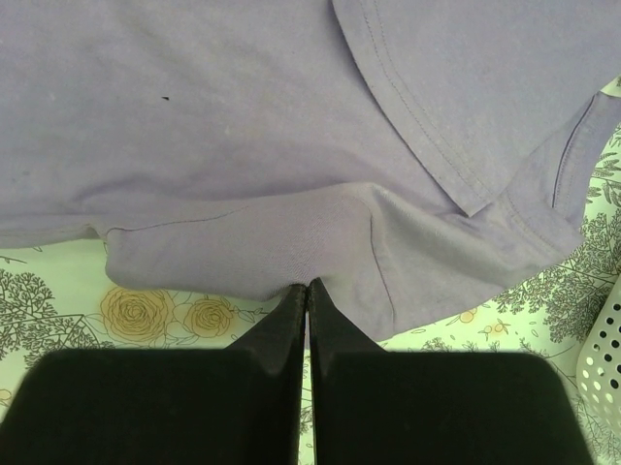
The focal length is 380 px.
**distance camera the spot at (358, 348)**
0.081 m or so.

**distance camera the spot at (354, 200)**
0.205 m or so.

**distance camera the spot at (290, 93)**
0.204 m or so.

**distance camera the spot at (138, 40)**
0.182 m or so.

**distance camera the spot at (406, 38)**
0.206 m or so.

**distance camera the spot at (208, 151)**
0.204 m or so.

